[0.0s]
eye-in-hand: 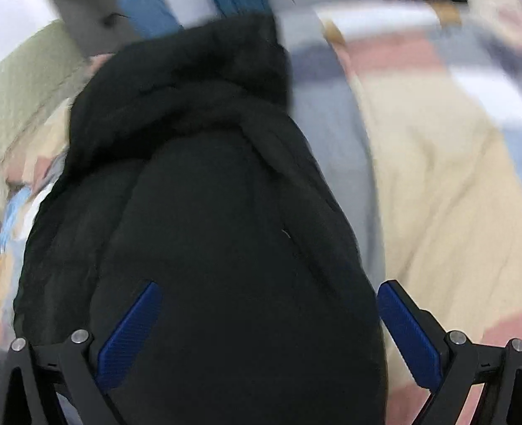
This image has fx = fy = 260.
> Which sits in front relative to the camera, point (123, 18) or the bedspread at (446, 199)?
bedspread at (446, 199)
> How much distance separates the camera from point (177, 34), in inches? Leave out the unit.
10.3
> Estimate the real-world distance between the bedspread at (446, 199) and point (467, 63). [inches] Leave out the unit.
14.5
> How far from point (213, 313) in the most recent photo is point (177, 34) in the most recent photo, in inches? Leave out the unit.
12.7
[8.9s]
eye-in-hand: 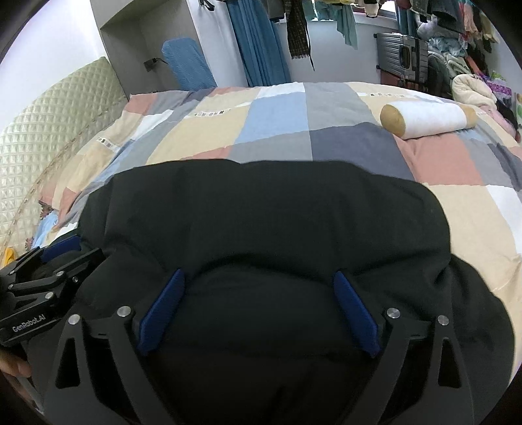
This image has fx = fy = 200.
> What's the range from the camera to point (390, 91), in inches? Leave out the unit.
19.1
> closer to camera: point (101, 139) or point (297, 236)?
point (297, 236)
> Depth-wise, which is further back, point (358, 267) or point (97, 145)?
point (97, 145)
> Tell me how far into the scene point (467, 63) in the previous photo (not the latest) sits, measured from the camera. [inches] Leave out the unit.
12.4
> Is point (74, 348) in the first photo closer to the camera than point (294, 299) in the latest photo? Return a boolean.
True
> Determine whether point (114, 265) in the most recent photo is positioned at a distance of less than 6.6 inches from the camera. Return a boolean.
True
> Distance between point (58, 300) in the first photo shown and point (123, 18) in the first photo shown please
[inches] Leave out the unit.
67.4
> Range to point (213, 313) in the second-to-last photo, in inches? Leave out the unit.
7.3
